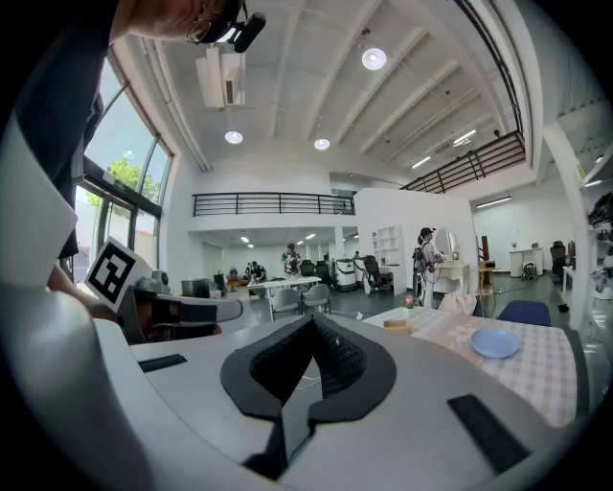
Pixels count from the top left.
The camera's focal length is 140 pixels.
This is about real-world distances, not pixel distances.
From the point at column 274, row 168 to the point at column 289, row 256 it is 349.9 centimetres.
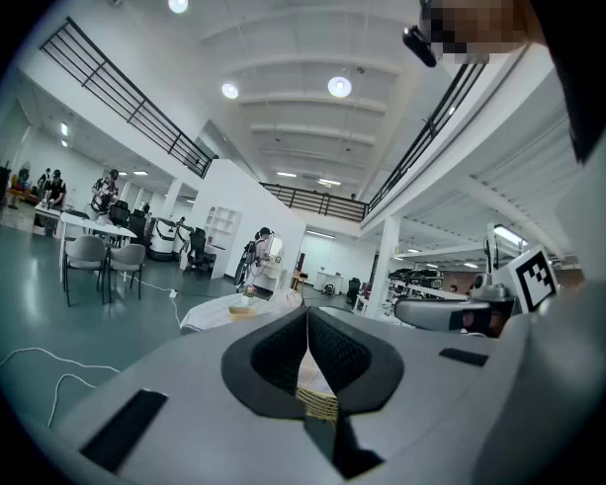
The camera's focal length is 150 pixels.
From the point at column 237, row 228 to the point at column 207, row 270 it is 148.0 centimetres.
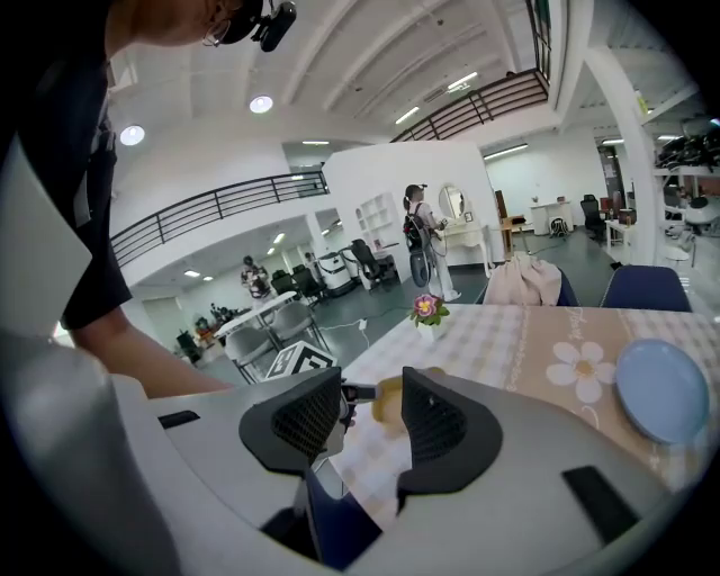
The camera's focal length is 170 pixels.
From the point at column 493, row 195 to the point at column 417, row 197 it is 137.5 centimetres.
